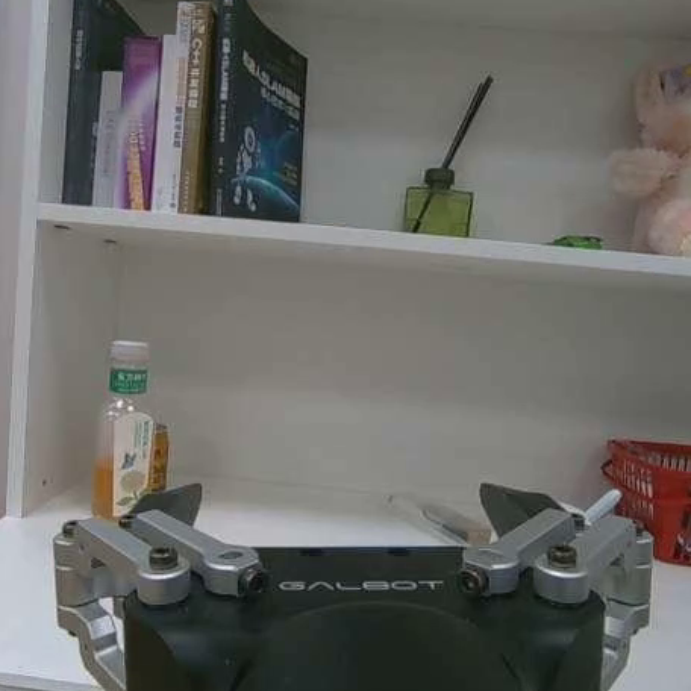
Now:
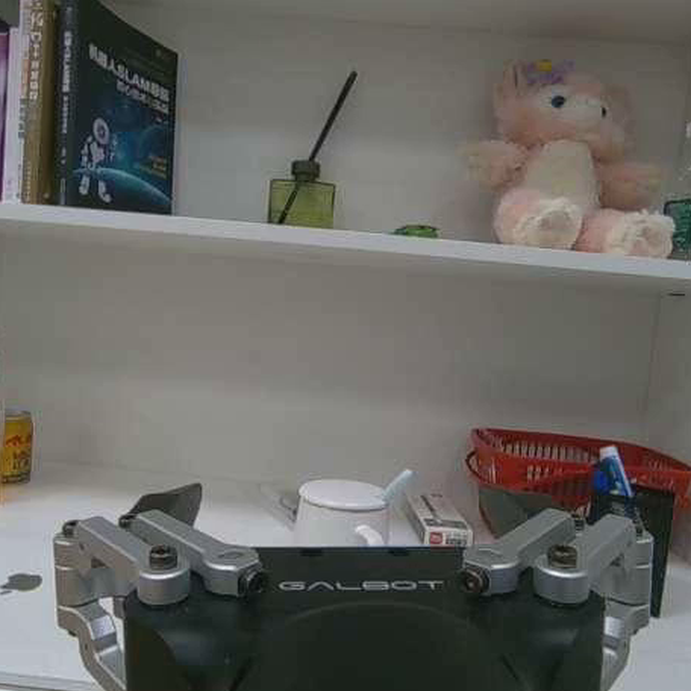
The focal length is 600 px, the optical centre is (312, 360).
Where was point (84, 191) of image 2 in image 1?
[237, 201]
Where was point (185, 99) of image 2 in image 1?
[312, 105]
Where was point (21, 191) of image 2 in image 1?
[178, 201]
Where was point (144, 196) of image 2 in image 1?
[281, 205]
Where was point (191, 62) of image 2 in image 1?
[320, 68]
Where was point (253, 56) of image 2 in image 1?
[384, 62]
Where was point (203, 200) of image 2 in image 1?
[330, 209]
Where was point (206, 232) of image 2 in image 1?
[381, 244]
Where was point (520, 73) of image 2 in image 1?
[668, 79]
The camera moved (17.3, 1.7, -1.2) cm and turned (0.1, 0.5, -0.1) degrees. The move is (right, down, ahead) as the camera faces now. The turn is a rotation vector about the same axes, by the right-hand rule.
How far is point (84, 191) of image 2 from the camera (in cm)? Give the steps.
In image 1: (237, 201)
Lens distortion: small
Without the rotation = (237, 201) rotated by (-0.1, -0.5, 0.1) degrees = (232, 202)
Parallax in x = 232 − 84 = 148 px
Pixels from centre = 232 − 312 = -80 px
Depth = (focal length × move right − pixels from centre × move ahead) ÷ parallax = (600 × 17.3 − (-80) × (-1.2)) ÷ 148 = (10380 − 96) ÷ 148 = 10284 ÷ 148 = 69.5 cm
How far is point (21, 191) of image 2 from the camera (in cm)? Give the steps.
In image 1: (178, 201)
Lens distortion: small
Without the rotation = (178, 201) rotated by (-0.1, -0.5, 0.1) degrees = (173, 202)
Parallax in x = 173 − 21 = 152 px
Pixels from centre = 173 − 312 = -139 px
Depth = (focal length × move right − pixels from centre × move ahead) ÷ parallax = (600 × 17.3 − (-139) × (-1.2)) ÷ 152 = (10380 − 166.8) ÷ 152 = 10213.2 ÷ 152 = 67.2 cm
